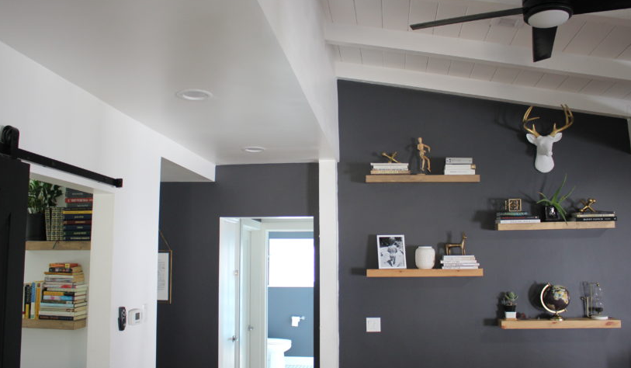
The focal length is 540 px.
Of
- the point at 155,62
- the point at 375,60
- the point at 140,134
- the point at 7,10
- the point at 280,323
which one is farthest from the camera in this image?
the point at 280,323

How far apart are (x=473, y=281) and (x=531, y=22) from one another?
248 cm

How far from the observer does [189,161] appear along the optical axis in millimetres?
3990

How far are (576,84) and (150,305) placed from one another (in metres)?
3.29

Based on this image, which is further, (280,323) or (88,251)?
(280,323)

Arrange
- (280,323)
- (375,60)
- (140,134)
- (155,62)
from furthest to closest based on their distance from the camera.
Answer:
(280,323), (375,60), (140,134), (155,62)

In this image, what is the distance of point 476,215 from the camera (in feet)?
13.7

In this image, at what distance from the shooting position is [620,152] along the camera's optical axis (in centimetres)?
414

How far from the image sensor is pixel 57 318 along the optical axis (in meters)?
3.18

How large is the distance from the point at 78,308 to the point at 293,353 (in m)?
4.87

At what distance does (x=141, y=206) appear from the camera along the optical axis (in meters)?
3.17

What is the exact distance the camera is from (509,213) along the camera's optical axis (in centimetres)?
401

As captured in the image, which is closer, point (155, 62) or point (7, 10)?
point (7, 10)

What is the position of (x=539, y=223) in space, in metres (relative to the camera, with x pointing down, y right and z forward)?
(0.29, 1.67, 4.00)

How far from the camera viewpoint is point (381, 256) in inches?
163

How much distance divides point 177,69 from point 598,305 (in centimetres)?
343

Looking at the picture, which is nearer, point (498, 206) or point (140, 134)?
point (140, 134)

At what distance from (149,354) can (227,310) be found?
62.2 inches

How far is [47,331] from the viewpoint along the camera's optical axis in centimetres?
341

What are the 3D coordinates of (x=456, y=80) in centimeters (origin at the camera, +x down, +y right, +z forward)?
(-80, 109, 413)

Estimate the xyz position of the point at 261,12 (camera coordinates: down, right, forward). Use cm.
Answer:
(-55, -17, 171)

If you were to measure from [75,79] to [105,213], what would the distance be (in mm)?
774

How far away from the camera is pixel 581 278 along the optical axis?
404 cm
